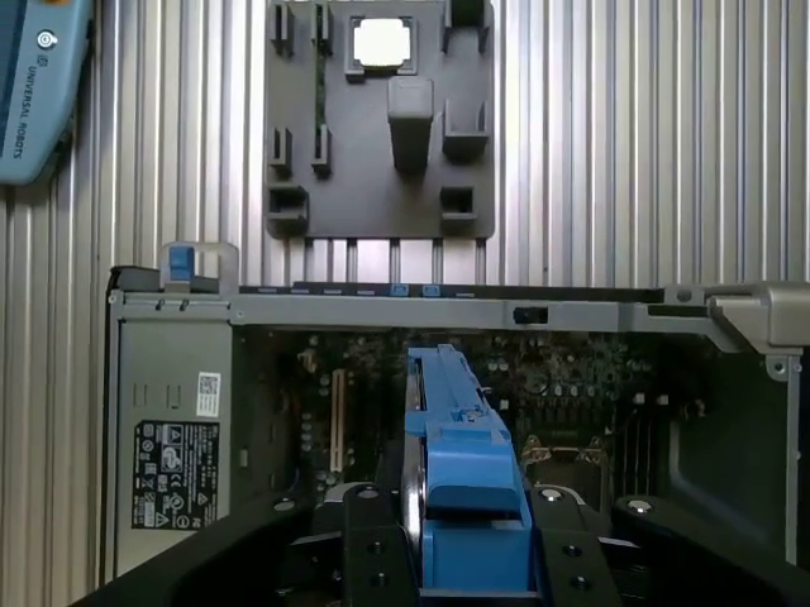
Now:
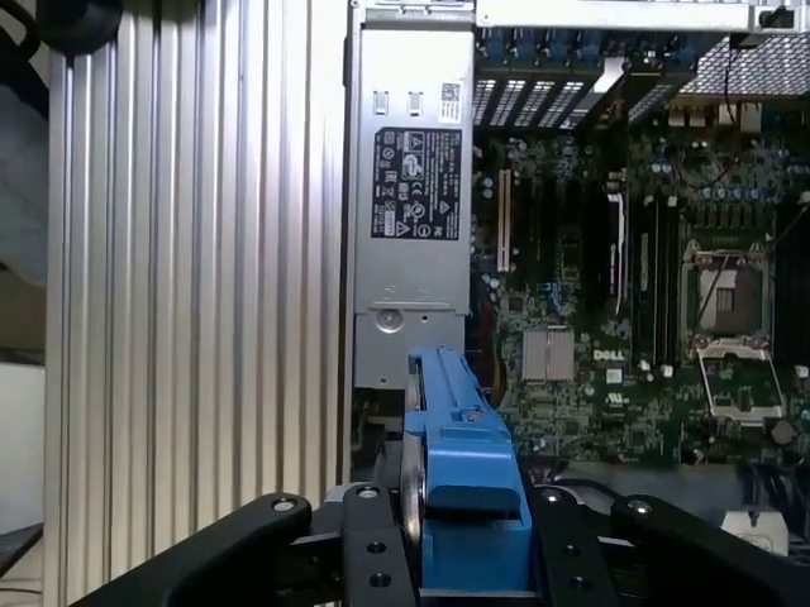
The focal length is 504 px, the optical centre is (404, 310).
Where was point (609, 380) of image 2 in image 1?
hidden
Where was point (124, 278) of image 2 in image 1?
out of view
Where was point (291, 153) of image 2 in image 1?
hidden
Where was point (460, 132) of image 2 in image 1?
[217, 424]
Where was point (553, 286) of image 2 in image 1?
hidden
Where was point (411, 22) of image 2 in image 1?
[169, 318]
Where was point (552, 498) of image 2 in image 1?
on the gripper
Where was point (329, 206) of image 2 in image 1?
hidden
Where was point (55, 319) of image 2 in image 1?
out of view
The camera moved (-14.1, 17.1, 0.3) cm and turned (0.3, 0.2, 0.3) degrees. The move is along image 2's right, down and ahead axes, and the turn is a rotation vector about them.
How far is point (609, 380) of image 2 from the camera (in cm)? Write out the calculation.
Match in image 1: hidden, so can't triangulate
Depth by eye: about 43.4 cm
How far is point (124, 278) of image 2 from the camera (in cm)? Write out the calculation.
Match in image 1: out of view, so can't triangulate
Depth by eye: about 45.5 cm
